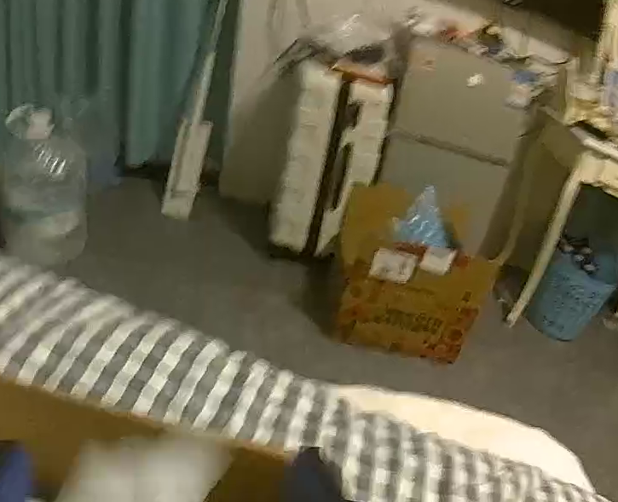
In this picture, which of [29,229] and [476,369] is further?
[476,369]

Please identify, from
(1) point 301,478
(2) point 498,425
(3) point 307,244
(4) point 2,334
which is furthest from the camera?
(3) point 307,244

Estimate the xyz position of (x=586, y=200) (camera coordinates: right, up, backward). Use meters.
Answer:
(1.071, 0.214, -1.795)

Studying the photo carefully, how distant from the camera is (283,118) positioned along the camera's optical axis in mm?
1865

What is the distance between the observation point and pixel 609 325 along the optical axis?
1938mm

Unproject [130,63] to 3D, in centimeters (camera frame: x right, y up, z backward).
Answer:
(-62.3, 71.8, -180.4)

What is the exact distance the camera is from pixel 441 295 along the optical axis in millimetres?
1346

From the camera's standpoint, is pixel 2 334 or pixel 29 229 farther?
pixel 29 229

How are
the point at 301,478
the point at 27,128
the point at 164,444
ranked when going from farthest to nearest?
1. the point at 27,128
2. the point at 164,444
3. the point at 301,478

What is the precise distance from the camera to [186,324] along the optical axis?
4.528 ft

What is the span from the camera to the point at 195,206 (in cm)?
191.1

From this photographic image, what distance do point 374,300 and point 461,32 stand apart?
91.4 cm

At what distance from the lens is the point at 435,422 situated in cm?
41.0

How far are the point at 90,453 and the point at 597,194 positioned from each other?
2.042 meters

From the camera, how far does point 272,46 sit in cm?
175.5

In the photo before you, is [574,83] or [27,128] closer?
[27,128]

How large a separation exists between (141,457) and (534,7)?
1889 millimetres

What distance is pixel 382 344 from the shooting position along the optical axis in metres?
1.425

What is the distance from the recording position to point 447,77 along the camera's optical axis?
1.414 metres

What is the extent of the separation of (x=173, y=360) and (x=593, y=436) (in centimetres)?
154.0

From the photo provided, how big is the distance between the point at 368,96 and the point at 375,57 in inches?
5.07

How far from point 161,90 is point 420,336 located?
1289 mm

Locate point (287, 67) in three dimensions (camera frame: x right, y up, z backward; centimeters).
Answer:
(-4.6, 62.7, -173.9)
